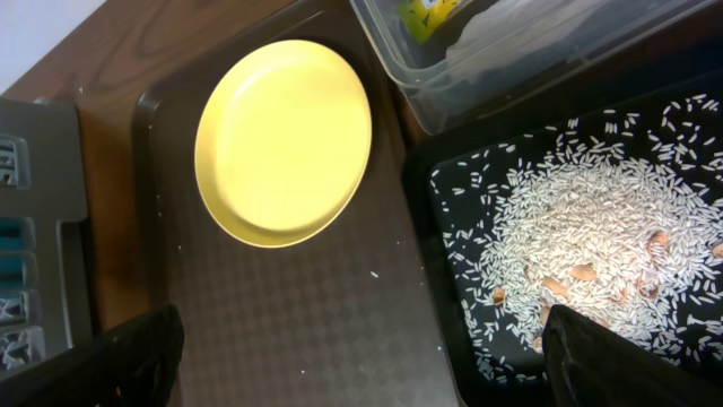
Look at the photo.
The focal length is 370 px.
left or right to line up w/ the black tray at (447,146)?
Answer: It's right for the black tray at (447,146).
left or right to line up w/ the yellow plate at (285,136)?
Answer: It's left for the yellow plate at (285,136).
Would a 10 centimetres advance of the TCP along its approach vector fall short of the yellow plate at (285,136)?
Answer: yes
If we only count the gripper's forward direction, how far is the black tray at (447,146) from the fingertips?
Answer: Roughly 19.7 centimetres.
